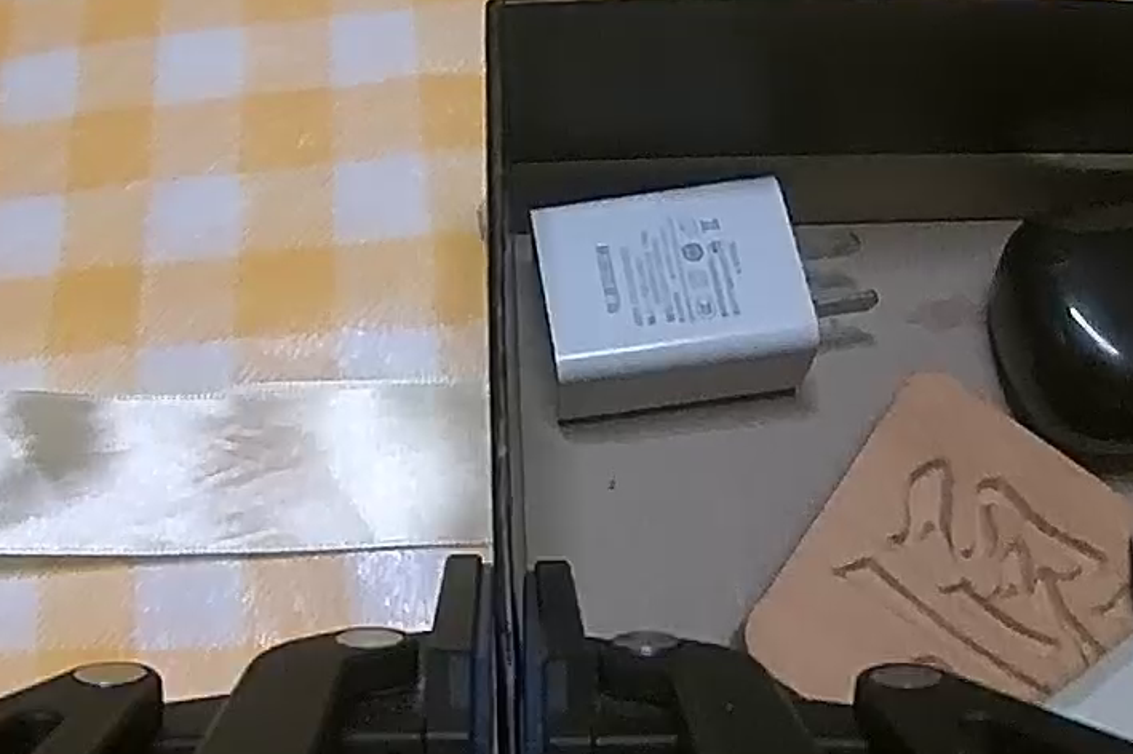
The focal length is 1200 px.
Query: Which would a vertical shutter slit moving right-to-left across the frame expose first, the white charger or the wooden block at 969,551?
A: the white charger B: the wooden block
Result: B
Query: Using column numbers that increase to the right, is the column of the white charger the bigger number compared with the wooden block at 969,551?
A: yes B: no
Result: B
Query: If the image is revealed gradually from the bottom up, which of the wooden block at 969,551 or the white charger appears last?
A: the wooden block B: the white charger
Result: B
